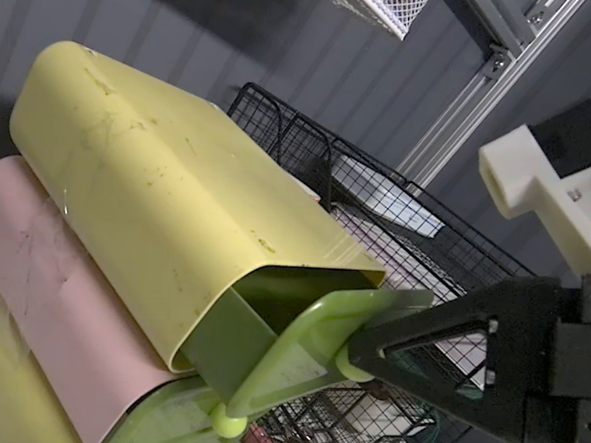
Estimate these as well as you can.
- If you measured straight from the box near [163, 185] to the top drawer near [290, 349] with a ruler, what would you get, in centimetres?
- Around 9.4 centimetres.
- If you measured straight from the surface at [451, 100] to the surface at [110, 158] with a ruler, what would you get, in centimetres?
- Around 71.0 centimetres.
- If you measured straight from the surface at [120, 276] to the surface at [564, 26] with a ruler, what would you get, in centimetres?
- Around 79.6 centimetres.
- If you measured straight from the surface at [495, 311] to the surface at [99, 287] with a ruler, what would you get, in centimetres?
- Around 18.7 centimetres.
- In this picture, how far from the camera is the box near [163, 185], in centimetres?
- 25.6 centimetres, roughly.
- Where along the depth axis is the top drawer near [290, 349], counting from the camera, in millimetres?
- About 237 millimetres.
